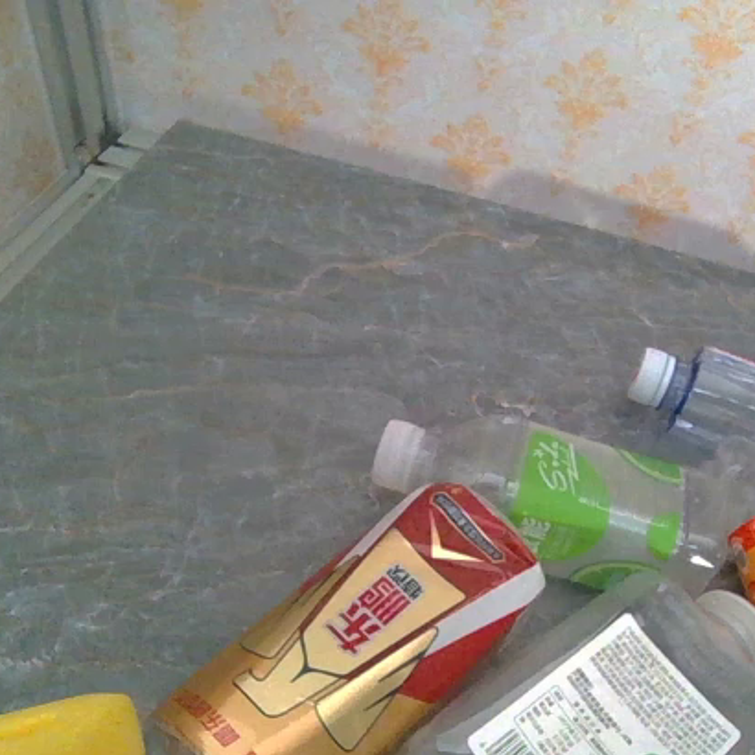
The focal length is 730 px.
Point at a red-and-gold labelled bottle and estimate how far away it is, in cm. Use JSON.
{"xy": [304, 704], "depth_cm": 22.4}
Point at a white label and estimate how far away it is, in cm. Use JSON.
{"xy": [612, 737], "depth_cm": 25.2}
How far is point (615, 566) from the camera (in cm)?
32.0
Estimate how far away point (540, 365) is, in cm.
45.0
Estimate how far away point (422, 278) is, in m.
0.48
